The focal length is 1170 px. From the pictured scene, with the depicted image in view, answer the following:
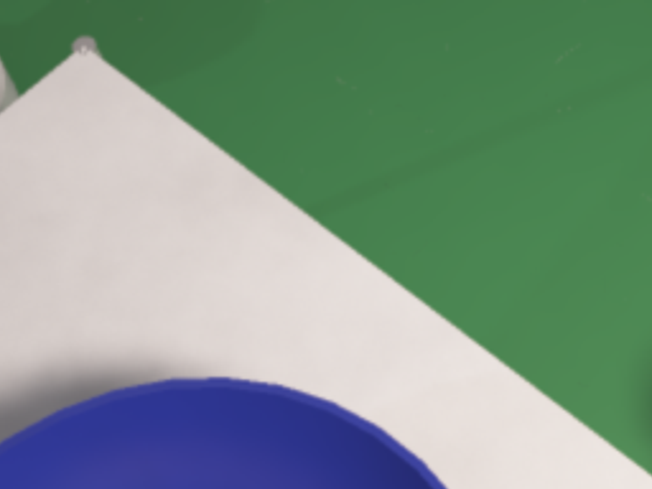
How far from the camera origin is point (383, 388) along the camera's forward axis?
1.285 feet

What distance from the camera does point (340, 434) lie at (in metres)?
0.346

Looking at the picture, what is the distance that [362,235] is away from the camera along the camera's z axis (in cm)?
64.3

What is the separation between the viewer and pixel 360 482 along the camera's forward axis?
13.77 inches

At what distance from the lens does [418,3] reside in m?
0.709

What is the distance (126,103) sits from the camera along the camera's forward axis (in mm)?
450
